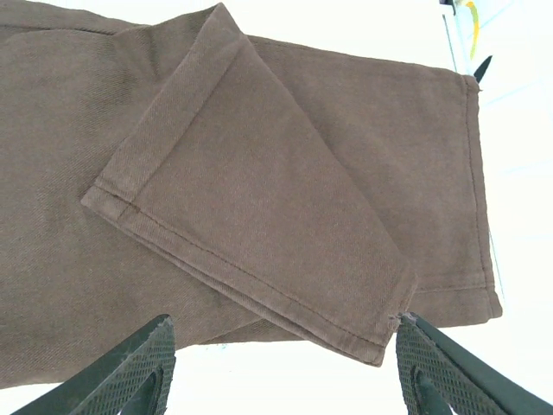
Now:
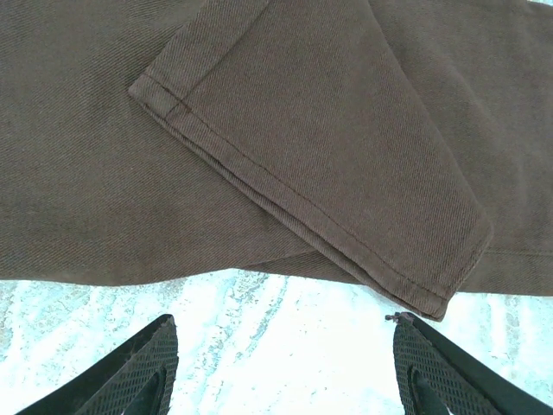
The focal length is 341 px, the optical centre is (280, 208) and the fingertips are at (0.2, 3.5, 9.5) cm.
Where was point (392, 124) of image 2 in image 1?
[322, 195]
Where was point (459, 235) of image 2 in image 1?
[388, 288]
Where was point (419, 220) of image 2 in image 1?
[353, 277]
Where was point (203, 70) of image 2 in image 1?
[147, 174]
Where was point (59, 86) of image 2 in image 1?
[16, 207]
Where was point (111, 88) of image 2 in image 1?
[64, 201]
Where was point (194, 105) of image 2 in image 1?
[143, 205]
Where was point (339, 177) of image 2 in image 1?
[278, 250]
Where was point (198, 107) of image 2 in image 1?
[146, 206]
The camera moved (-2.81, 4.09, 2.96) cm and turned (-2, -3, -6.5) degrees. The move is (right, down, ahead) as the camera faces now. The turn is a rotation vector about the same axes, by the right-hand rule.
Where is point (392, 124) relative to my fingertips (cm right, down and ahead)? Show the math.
Match in image 1: (322, 195)
Lens distortion: small
Without the rotation = (322, 195) rotated by (2, 3, 6.5) degrees = (342, 189)
Disparity in y = 189 - 124 = 65 px
Pixels from centre = 189 - 208 = -19 px
Depth = (focal length · move down - pixels from centre · move ahead) / disparity = (341 · 4.09 - (-19) · 2.96) / 65 = (1394.69 - (-56.24)) / 65 = 1450.93 / 65 = 22.3 cm
Right of the camera = (x - centre x) · depth / focal length = (392 - 280) · 22.3 / 341 = 7.3 cm
Down from the camera = (y - centre y) · depth / focal length = (124 - 208) · 22.3 / 341 = -5.5 cm
Offset = (right, down, depth) - fingertips = (7.3, -5.5, 22.3) - (0.2, 3.5, 9.5) = (7.1, -9.0, 12.8) cm
Between the fingers? no
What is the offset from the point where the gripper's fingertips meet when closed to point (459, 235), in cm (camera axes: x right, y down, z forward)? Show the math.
Match in image 1: (388, 288)
Lens distortion: small
Without the rotation = (388, 288) rotated by (2, 3, 6.5) degrees = (398, 290)
Disparity in x = 398 - 459 = -61 px
Pixels from centre = 398 - 280 = 118 px
Depth = (focal length · move right - pixels from centre · move ahead) / disparity = (341 · (-2.81) - 118 · 2.96) / (-61) = (-958.21 - 349.28) / (-61) = -1307.49 / (-61) = 21.4 cm
Right of the camera = (x - centre x) · depth / focal length = (459 - 280) · 21.4 / 341 = 11.2 cm
Down from the camera = (y - centre y) · depth / focal length = (235 - 208) · 21.4 / 341 = 1.7 cm
Offset = (right, down, depth) - fingertips = (11.2, 1.7, 21.4) - (0.2, 3.5, 9.5) = (11.0, -1.8, 11.9) cm
Between the fingers? no
